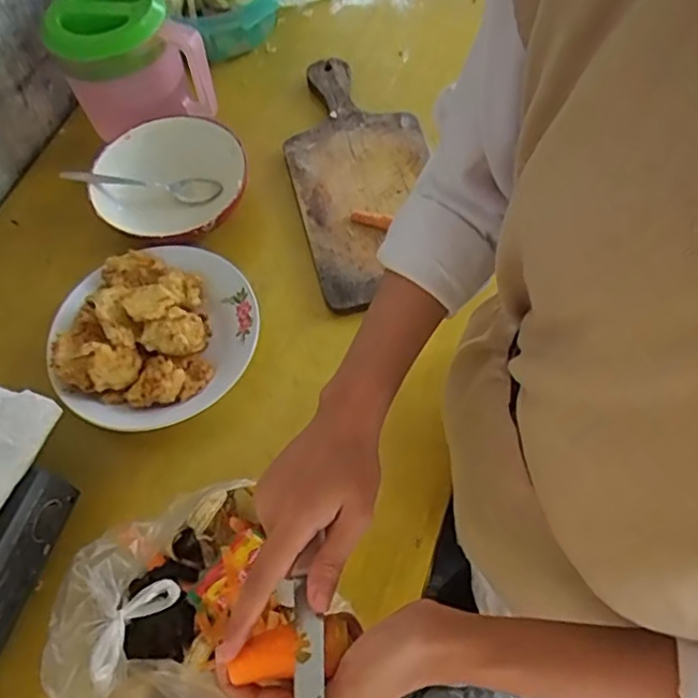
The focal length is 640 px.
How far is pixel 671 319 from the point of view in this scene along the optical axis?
23.5 centimetres

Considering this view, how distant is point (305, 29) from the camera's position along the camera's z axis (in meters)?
0.894

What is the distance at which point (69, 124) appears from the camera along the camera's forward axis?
0.829 m

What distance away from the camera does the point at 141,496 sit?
595 millimetres

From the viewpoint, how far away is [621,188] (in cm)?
25.2

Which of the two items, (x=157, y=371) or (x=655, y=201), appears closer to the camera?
(x=655, y=201)

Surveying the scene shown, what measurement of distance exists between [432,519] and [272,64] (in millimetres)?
629

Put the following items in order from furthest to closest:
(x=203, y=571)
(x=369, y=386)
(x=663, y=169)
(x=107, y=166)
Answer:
(x=107, y=166) → (x=203, y=571) → (x=369, y=386) → (x=663, y=169)

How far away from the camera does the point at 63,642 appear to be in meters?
0.439

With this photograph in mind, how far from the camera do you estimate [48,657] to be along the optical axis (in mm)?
433

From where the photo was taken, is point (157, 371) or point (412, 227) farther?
point (157, 371)

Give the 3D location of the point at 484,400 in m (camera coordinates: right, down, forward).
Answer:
(0.095, 0.036, 0.448)

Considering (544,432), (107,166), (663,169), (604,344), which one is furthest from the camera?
(107,166)

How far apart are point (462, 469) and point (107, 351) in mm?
349

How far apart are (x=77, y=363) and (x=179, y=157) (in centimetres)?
28.4

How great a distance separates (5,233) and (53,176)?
0.094 m

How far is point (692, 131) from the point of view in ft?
0.738

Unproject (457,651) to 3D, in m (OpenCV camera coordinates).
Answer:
(0.057, 0.158, 0.335)

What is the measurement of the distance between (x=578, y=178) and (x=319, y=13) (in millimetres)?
765

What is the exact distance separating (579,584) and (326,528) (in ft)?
0.528

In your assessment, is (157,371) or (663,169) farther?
(157,371)

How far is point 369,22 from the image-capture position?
880 mm

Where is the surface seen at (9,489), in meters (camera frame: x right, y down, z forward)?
(-0.256, 0.106, 0.483)
